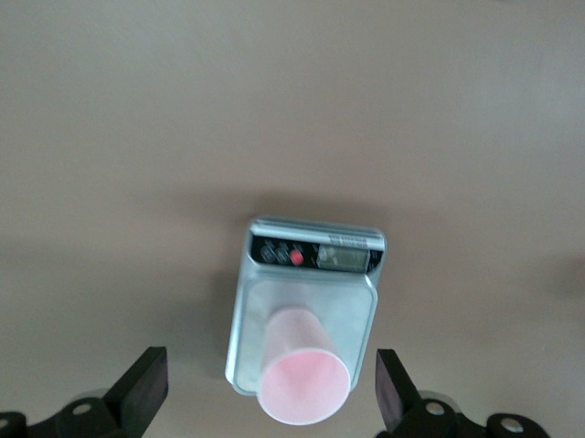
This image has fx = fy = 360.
The depth of the spot at pixel (192, 72) is 30.8 centimeters.
For the spot at pixel (70, 319) versus the pink cup at (302, 374), closer to the camera is the pink cup at (302, 374).
In camera coordinates, the spot at pixel (409, 294) has a depth of 41.8 centimeters.
Checking the spot at pixel (409, 290) against the spot at pixel (127, 34), the farther from the camera turns out to be the spot at pixel (409, 290).
From the viewpoint of this photo, the spot at pixel (60, 209) is 32.3 centimeters away.
A straight line from the pink cup at (302, 374) to the spot at pixel (409, 290) would be 18.8 centimeters long.
